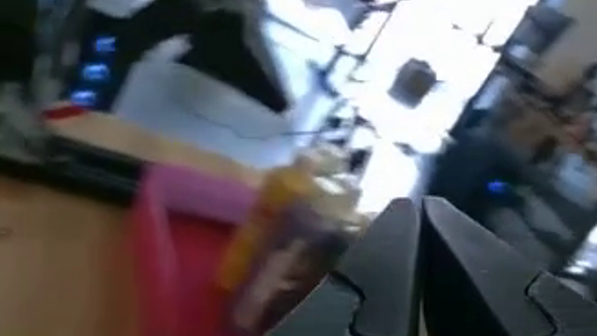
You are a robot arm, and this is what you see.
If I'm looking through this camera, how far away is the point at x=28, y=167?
60.2 centimeters.
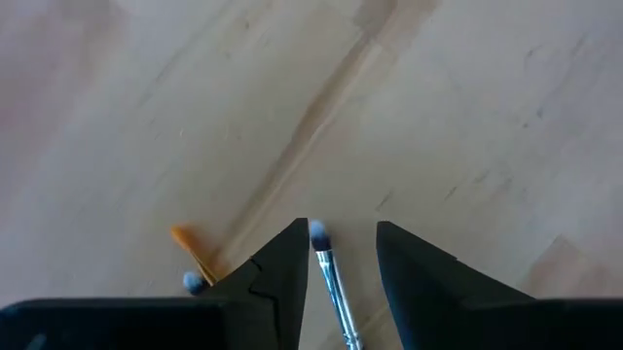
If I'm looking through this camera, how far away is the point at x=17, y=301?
12.8 centimeters.
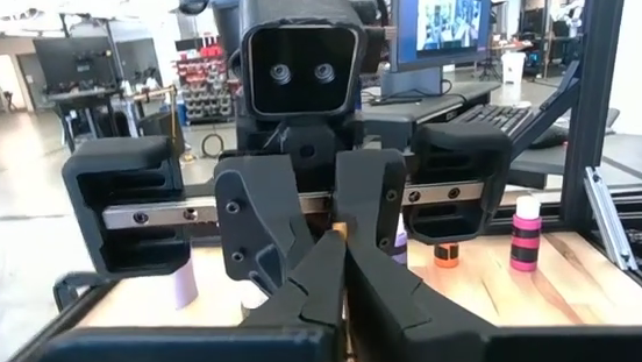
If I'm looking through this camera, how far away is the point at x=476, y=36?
118.7 centimeters.
